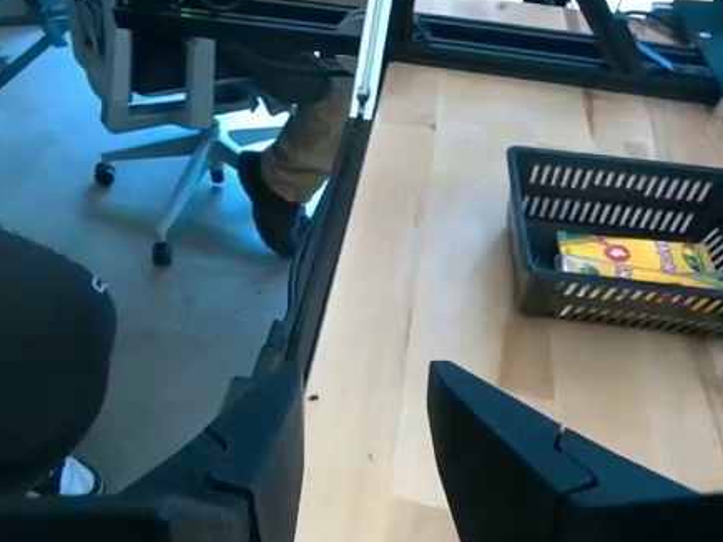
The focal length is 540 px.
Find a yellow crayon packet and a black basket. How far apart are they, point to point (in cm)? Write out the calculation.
Yellow crayon packet: at (670, 256), depth: about 33.5 cm
Black basket: at (619, 197), depth: about 35.8 cm
Offset across the image: about 4.6 cm
Depth offset = 35.8 - 33.5 = 2.3 cm
Total distance = sqrt(offset across the image^2 + depth offset^2) = sqrt(4.6^2 + 2.3^2) = 5.1 cm
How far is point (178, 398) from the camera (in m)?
1.202
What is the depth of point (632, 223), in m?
0.368
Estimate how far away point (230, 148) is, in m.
1.575
